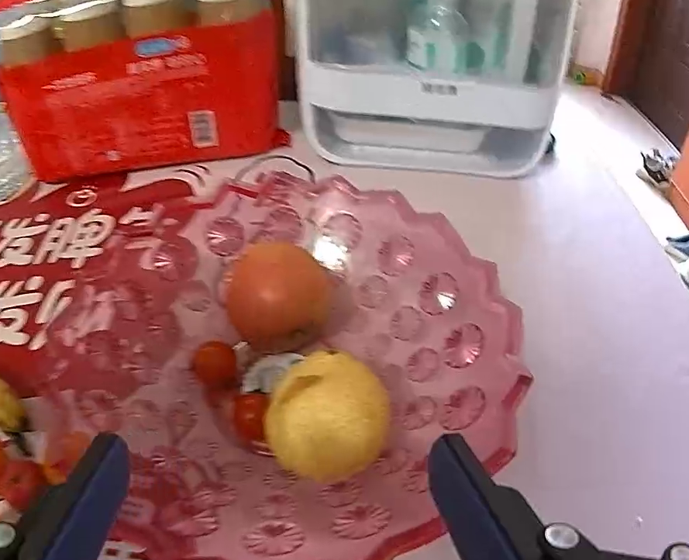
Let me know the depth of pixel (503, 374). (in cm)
~24.7 cm.
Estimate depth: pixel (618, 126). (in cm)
~225.5 cm.
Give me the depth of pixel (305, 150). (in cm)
~49.8 cm.
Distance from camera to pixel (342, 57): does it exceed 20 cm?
Yep.
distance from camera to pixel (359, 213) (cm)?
~34.2 cm.
